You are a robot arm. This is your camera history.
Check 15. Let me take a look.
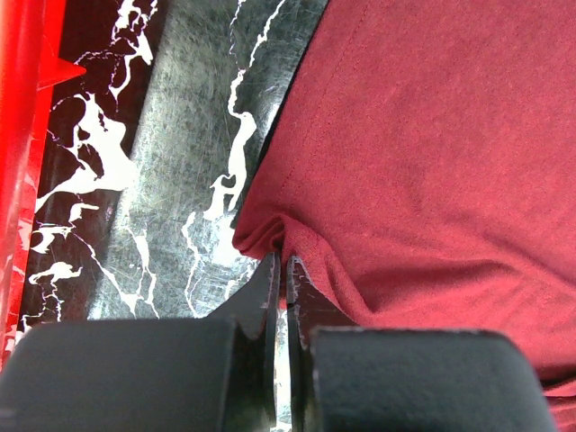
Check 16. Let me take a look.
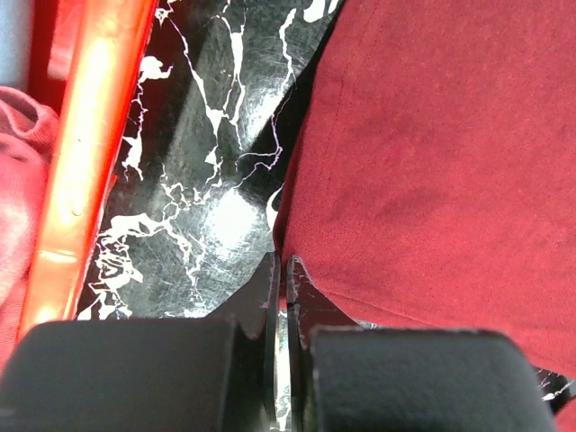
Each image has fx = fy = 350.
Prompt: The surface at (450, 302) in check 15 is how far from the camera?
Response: From the lens, the surface at (450, 302) in check 15 is about 213 millimeters away.

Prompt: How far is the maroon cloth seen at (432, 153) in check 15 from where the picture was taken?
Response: The depth of the maroon cloth seen at (432, 153) in check 15 is 171 millimeters.

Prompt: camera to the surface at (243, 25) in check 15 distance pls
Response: The range from the camera to the surface at (243, 25) in check 15 is 132 millimeters.

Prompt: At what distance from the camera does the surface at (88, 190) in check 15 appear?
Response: Seen from the camera, the surface at (88, 190) in check 15 lies at a depth of 149 millimeters.

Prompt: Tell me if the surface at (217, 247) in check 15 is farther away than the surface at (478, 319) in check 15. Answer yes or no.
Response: no

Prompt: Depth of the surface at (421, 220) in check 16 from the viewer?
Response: The distance between the camera and the surface at (421, 220) in check 16 comes out to 196 millimeters.

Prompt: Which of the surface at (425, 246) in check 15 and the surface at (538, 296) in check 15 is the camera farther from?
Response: Looking at the surface at (425, 246) in check 15 and the surface at (538, 296) in check 15, the one further back is the surface at (538, 296) in check 15.

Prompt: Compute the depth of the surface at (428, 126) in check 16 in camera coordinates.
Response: The surface at (428, 126) in check 16 sits 183 millimeters from the camera.

